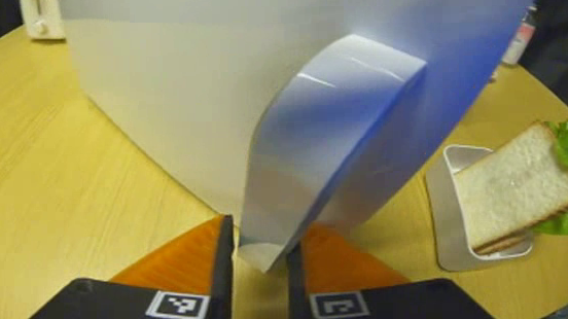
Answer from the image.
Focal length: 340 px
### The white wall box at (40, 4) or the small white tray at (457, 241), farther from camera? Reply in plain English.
Of the two, the white wall box at (40, 4) and the small white tray at (457, 241), the farther is the white wall box.

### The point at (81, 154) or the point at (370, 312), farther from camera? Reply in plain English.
Of the two, the point at (81, 154) and the point at (370, 312), the farther is the point at (81, 154).

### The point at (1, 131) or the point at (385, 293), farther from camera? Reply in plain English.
Of the two, the point at (1, 131) and the point at (385, 293), the farther is the point at (1, 131).

